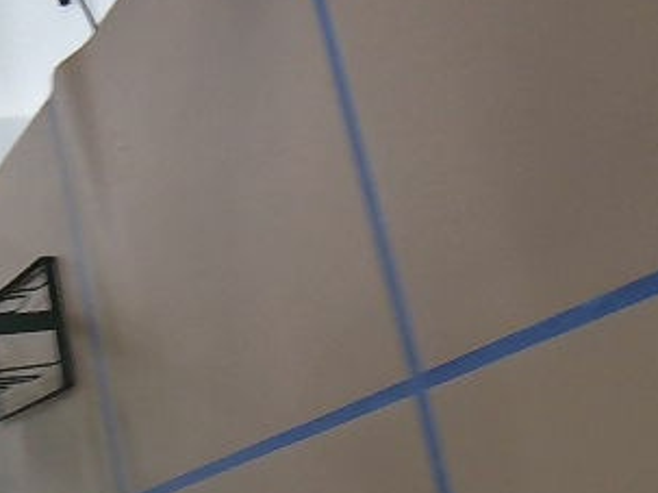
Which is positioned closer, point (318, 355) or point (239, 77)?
point (318, 355)

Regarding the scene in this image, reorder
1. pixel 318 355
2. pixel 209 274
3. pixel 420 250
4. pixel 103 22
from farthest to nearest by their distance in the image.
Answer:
pixel 103 22
pixel 209 274
pixel 318 355
pixel 420 250

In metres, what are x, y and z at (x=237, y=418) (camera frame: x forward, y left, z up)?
(0.716, 0.066, -0.124)

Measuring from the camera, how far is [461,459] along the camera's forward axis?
1.780 ft

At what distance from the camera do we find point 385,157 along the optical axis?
0.588m

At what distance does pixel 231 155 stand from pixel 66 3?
54.6 cm

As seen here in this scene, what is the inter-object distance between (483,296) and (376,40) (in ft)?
0.541

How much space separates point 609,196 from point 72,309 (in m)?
0.599

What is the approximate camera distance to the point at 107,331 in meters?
0.878

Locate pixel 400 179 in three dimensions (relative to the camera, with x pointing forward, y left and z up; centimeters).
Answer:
(57.9, -4.0, 3.8)

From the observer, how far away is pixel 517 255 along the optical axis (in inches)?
20.18

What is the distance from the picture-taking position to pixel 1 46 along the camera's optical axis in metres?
1.321

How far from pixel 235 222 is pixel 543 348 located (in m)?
0.282

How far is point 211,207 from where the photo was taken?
2.421ft

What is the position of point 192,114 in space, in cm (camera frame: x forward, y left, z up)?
(75.4, 10.2, 9.8)

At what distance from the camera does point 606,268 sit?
0.472 m

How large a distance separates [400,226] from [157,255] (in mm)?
286

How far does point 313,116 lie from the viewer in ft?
2.100

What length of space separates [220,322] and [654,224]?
36.1cm

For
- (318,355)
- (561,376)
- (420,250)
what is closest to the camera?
(561,376)

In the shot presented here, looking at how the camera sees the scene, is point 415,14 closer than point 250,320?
Yes

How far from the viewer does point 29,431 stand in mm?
1036
